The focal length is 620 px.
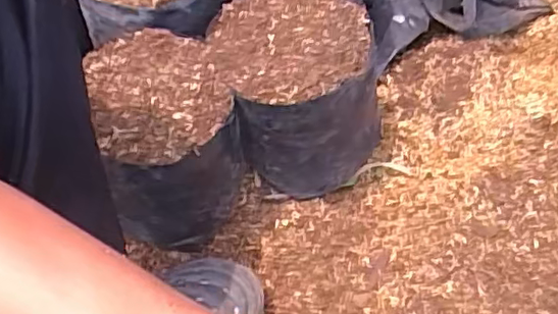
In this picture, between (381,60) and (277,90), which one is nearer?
(277,90)

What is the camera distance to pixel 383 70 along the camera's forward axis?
736mm

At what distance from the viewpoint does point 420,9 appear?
0.76 meters

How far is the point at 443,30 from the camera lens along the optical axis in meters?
0.76

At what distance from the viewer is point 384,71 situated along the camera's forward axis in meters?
0.74

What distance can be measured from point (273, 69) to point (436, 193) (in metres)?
0.21

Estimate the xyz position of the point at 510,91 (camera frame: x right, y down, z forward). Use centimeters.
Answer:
(25.9, -7.3, 67.9)

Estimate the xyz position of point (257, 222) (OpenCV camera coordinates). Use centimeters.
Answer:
(-2.2, 6.9, 65.5)

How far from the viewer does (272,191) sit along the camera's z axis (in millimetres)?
681

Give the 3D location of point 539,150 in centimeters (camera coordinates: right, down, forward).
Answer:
(26.2, -0.7, 61.5)

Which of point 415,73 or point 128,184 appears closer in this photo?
point 128,184

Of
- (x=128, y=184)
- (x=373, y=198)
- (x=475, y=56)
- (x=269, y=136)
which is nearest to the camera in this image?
(x=128, y=184)

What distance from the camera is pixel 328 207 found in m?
0.65

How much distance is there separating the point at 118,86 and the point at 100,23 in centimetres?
11.4

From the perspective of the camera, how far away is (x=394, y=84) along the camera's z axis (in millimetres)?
725

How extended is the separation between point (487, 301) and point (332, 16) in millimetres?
304

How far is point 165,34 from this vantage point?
1.970 ft

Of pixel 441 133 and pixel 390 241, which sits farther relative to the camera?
pixel 441 133

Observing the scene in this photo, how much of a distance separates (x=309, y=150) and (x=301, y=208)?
0.265 ft

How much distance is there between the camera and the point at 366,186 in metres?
0.66

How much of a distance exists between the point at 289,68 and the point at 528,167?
10.03 inches

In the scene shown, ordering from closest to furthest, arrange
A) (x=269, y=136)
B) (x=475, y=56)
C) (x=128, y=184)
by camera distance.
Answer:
(x=128, y=184) → (x=269, y=136) → (x=475, y=56)

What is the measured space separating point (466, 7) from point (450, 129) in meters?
0.20
